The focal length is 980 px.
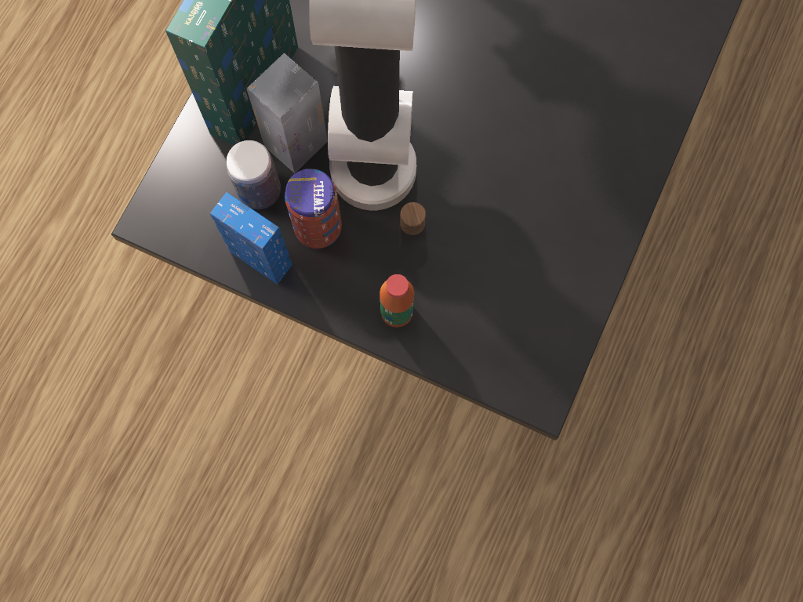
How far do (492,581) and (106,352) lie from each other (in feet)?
3.366

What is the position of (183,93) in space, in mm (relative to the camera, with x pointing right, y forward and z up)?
(-545, 2453, 519)

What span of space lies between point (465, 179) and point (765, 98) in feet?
4.239

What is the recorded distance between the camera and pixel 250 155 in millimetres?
1394

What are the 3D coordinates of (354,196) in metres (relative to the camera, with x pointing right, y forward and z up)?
(-0.071, 1.468, 0.157)

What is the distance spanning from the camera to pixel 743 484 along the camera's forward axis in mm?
2219

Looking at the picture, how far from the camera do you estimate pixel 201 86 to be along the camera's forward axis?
53.30 inches

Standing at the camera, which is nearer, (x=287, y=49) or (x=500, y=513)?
(x=287, y=49)

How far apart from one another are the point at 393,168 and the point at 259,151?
197 mm

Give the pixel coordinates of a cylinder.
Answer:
(412,218)

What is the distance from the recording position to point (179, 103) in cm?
244.6

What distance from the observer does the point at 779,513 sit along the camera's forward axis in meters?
2.204

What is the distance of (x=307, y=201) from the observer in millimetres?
1342

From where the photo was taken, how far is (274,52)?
1.477 m

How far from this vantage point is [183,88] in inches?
96.72

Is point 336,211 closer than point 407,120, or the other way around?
point 407,120

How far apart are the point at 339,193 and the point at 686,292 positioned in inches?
45.27

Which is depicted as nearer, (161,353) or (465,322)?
(465,322)
